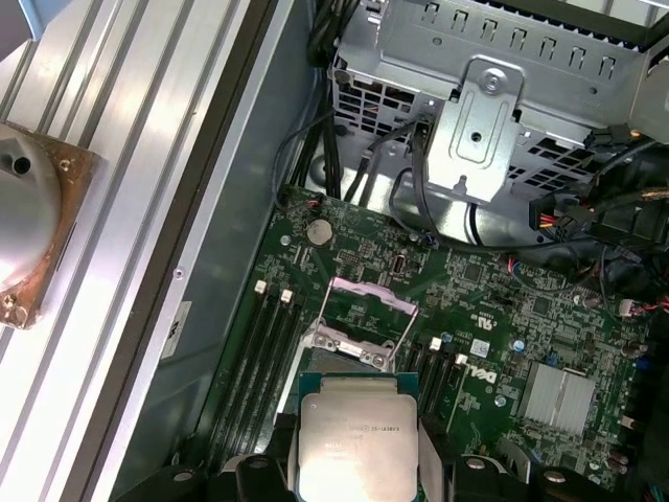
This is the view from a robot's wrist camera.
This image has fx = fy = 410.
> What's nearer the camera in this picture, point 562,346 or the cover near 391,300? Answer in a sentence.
Between point 562,346 and the cover near 391,300, the one closer to the camera is the cover near 391,300.
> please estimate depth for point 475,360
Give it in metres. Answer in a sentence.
Looking through the camera, point 475,360 is about 0.315 meters away.
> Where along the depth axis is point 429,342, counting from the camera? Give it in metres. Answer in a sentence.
Judging by eye, point 429,342 is 0.312 meters from the camera.
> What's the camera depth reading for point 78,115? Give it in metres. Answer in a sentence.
The distance between the lens and point 78,115 is 0.359 meters.
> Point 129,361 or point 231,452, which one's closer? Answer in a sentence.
Of point 231,452 and point 129,361, the shallower in depth is point 129,361.
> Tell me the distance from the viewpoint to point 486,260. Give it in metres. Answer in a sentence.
Point 486,260 sits 0.322 meters from the camera.
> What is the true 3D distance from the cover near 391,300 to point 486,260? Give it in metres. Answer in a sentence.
The direct distance between the cover near 391,300 and point 486,260 works out to 0.101 meters.
